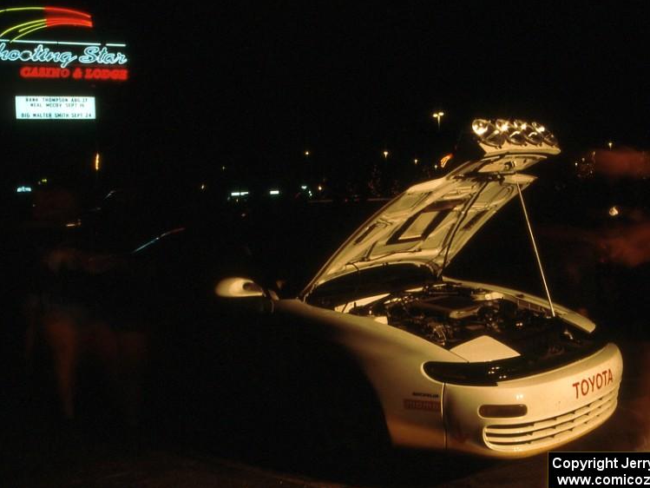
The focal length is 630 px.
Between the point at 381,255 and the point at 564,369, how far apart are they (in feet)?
5.09

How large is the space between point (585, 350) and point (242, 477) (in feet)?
7.18

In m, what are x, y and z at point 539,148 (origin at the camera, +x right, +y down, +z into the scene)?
(1.30, -0.58, 3.80)

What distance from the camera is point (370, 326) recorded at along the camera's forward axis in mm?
3608

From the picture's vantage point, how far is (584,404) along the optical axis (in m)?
3.50

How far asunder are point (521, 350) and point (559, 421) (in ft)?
1.57

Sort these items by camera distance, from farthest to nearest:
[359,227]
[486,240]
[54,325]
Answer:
[486,240]
[54,325]
[359,227]

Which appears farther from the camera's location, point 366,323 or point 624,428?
point 624,428

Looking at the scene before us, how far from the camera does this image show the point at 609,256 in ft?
13.4

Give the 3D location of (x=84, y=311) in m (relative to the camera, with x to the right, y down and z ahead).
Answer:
(-1.85, 0.52, 4.91)

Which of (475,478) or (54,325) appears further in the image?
(54,325)

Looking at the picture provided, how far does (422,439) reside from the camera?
341 cm

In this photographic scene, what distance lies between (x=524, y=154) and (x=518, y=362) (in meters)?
1.26

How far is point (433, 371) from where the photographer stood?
335 centimetres

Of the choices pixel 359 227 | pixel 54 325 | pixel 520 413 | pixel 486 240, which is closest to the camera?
pixel 520 413

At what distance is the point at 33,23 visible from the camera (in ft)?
98.6

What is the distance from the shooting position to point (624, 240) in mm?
4019

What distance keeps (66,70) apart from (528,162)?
102 ft

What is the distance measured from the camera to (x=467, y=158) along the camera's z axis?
146 inches

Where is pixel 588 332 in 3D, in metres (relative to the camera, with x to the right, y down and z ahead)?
(1.71, 0.57, 4.06)

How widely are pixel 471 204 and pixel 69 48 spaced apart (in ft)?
101

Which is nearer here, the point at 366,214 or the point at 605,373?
the point at 605,373

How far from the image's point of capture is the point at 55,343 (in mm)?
4935
